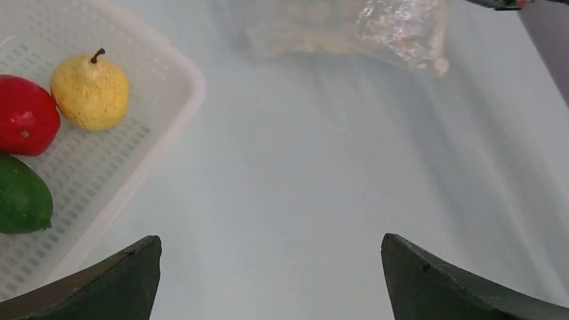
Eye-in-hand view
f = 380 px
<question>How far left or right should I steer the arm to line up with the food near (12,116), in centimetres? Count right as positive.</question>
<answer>-22.7</answer>
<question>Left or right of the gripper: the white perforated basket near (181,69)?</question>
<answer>left</answer>
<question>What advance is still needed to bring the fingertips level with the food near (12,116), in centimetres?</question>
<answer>18.0</answer>
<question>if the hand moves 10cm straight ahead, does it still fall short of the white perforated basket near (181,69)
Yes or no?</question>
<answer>yes</answer>
